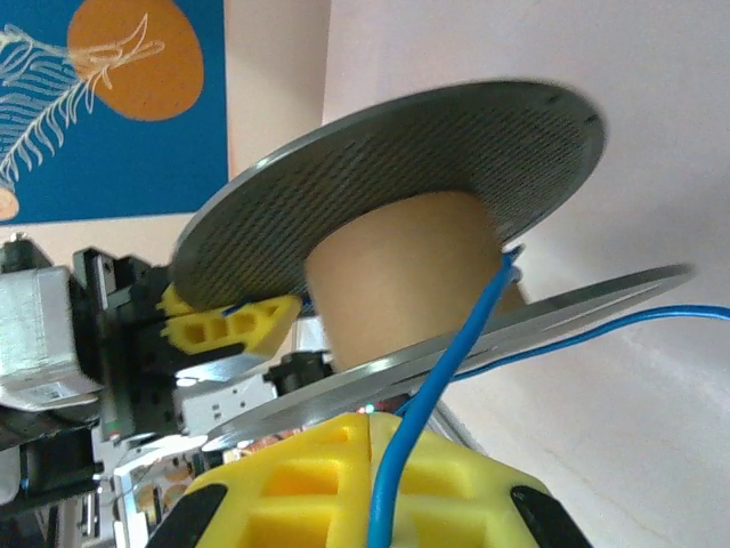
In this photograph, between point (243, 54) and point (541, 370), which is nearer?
point (541, 370)

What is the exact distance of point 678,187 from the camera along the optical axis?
0.25m

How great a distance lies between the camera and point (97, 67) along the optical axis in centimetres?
56.9

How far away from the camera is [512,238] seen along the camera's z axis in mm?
248

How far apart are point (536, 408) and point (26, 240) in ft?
1.16

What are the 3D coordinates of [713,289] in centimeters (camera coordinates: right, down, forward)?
(18.9, 0.8, 23.9)

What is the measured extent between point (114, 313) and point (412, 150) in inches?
6.51

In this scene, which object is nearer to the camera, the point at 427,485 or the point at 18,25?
the point at 427,485

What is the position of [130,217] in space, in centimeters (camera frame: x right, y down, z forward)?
(-35.3, -8.6, 67.8)

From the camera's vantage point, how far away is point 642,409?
28.4 cm

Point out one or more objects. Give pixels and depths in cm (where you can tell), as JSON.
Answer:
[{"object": "core", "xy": [399, 274], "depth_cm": 16.4}, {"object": "blue cable", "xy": [445, 376]}]

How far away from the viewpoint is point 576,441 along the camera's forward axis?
0.33m

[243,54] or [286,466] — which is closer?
[286,466]

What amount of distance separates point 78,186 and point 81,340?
56.5 centimetres

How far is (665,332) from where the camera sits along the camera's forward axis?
0.26m

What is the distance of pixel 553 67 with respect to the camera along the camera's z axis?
30.8 cm

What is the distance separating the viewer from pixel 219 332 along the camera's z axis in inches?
8.53

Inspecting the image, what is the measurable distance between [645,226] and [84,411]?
32.8 cm
